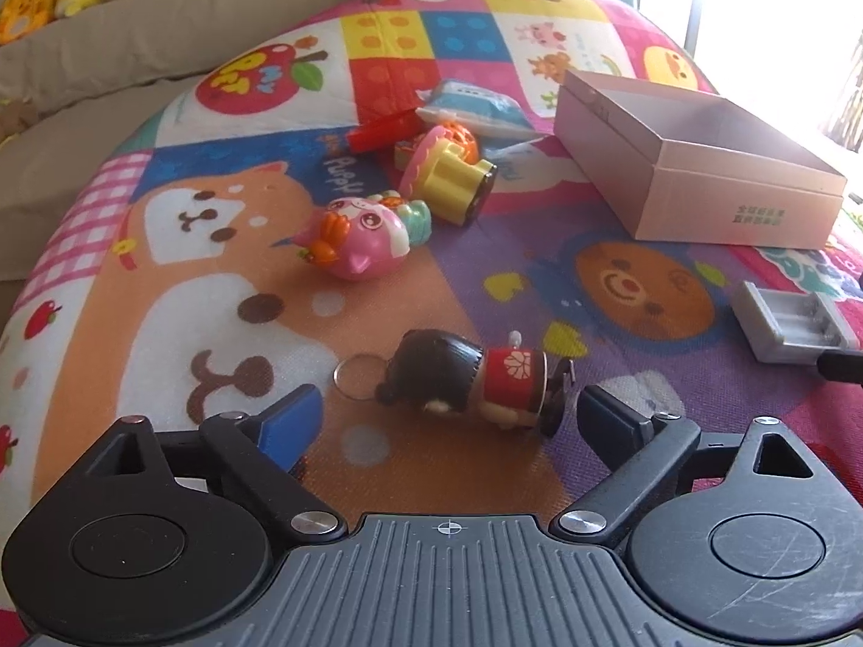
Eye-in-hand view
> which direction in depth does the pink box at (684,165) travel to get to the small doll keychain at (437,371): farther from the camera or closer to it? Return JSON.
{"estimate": "closer"}
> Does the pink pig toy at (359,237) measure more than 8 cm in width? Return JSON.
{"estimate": false}
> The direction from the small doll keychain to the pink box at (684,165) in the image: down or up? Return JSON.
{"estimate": "up"}
